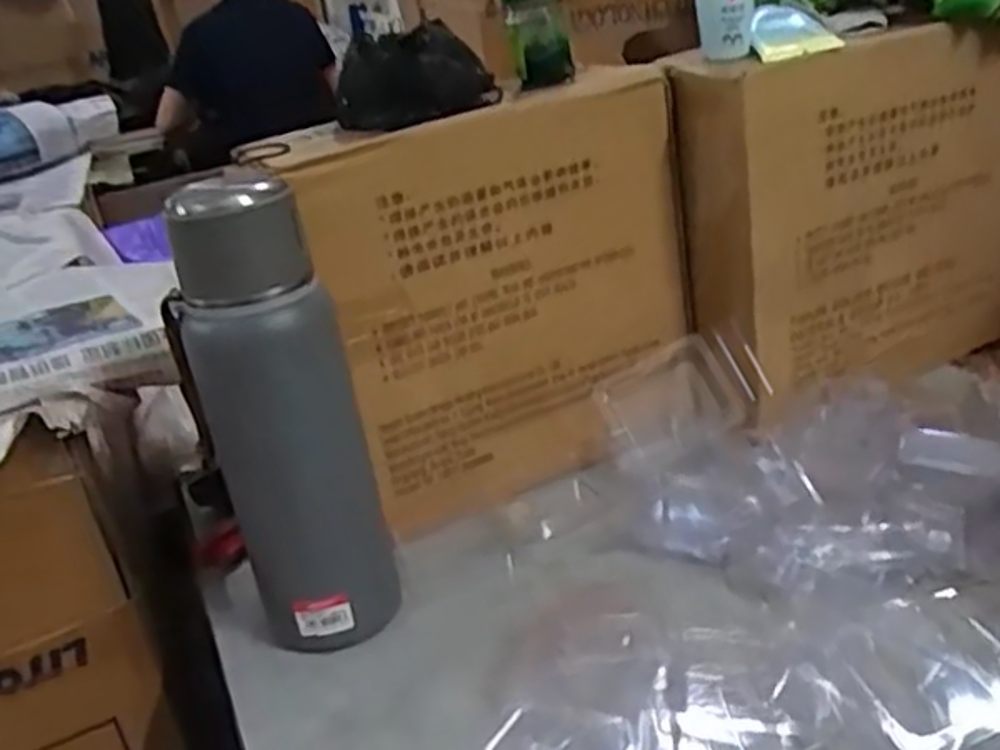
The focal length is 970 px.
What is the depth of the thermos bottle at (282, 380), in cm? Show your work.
Edges: (209, 176), (355, 644)
True span ≈ 27.8 cm
Apparent span = √((355 - 209)² + (644 - 176)²) = 490 px
Distance = focal length · true span / apparent span = 970 · 27.8 / 490 = 55.0 cm
